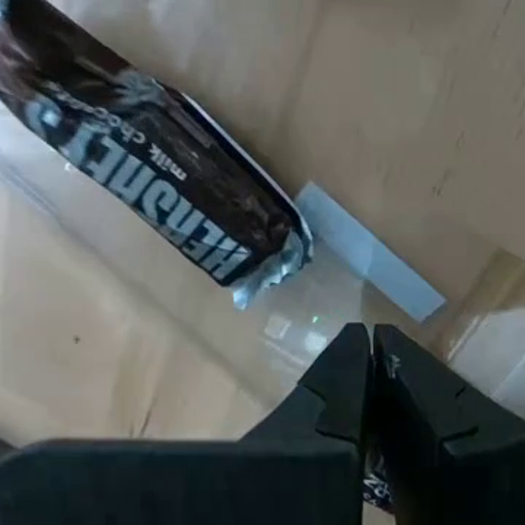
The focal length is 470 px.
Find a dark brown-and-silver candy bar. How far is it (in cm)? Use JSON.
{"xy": [137, 146], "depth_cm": 9.3}
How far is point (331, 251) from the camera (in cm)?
11.1
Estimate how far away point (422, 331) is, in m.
0.11
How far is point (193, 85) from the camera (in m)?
0.10
